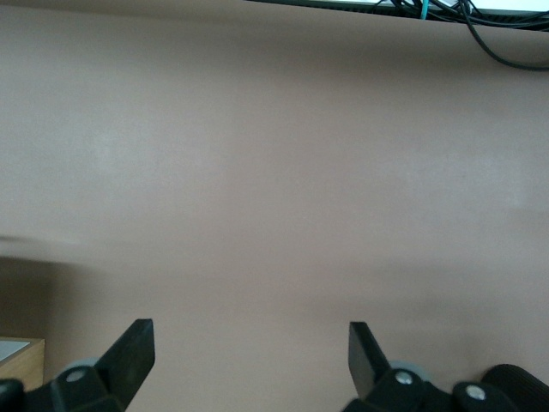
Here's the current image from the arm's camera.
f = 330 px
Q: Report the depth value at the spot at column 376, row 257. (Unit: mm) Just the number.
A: 525
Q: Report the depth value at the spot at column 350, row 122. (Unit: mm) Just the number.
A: 518
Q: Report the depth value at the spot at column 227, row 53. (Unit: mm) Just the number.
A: 511
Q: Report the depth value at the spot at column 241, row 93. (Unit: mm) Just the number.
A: 513
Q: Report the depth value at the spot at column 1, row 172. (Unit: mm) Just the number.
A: 510
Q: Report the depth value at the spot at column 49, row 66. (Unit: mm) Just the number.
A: 506
